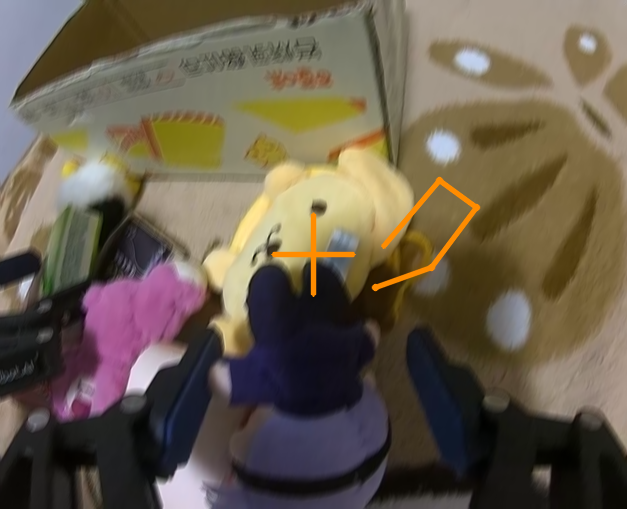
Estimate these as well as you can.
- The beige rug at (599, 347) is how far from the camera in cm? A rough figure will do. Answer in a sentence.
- The beige rug at (599, 347) sits about 12 cm away.
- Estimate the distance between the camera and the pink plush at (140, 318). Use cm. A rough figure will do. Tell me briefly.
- Close to 14 cm.
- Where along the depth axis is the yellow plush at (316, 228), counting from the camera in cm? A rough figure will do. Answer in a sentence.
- I'd say 14 cm.
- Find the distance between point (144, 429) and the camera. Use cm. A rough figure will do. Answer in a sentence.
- It's about 7 cm away.
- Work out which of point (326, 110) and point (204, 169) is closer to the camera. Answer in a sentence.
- The closer one is point (326, 110).
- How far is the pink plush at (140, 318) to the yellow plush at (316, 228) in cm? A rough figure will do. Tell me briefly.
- roughly 8 cm
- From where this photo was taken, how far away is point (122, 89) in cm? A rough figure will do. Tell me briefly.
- Estimated at 13 cm.
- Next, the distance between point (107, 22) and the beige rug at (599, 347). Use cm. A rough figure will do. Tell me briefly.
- About 42 cm apart.
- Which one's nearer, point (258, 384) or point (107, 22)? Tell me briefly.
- Looks like point (258, 384).
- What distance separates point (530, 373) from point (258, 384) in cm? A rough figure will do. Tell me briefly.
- Just about 12 cm.
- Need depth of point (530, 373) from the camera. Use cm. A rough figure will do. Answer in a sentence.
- It's 13 cm away.
